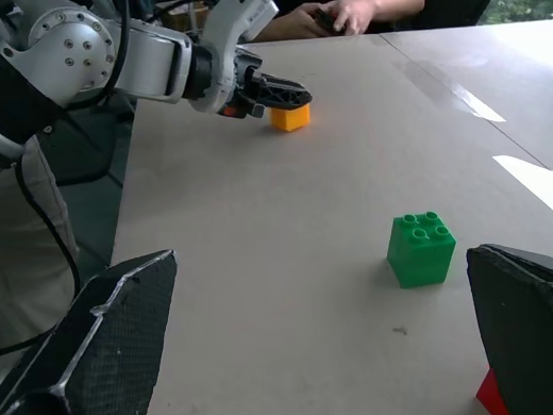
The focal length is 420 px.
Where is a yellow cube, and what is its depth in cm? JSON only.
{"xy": [285, 119], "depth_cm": 43.4}
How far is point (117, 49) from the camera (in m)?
0.312
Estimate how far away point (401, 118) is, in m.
0.458
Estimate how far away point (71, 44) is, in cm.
29.2
